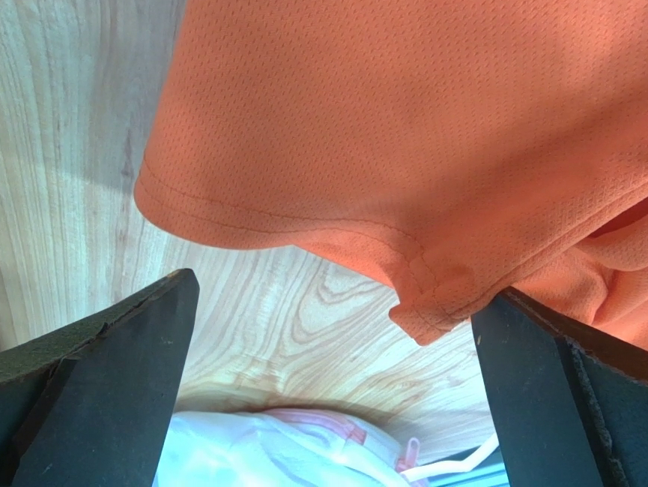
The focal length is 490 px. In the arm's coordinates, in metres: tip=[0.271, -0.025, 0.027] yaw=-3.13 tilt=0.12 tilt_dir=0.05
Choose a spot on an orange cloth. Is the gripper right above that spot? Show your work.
Orange cloth: pixel (487, 120)
Where the gripper would land: (337, 259)
Gap right in the picture ≈ 0.035 m
Gap up in the picture ≈ 0.053 m
Picture right, in the arm's axes = (cos(yaw), sin(yaw)) = (cos(-3.13), sin(-3.13)) = (-1.000, -0.012)
Picture up, in the arm's axes = (-sin(yaw), cos(yaw)) = (0.012, -1.000)
Move = gap right · picture right + gap up · picture up = 0.035 · (-1.000, -0.012) + 0.053 · (0.012, -1.000) = (-0.034, -0.053) m
Goal = tip + move = (0.271, -0.025) + (-0.034, -0.053) = (0.237, -0.078) m
Distance to move = √((-0.034)² + (-0.053)²) = 0.063 m
Lined up (within 0.02 m)? 0.063 ≥ 0.02, so no
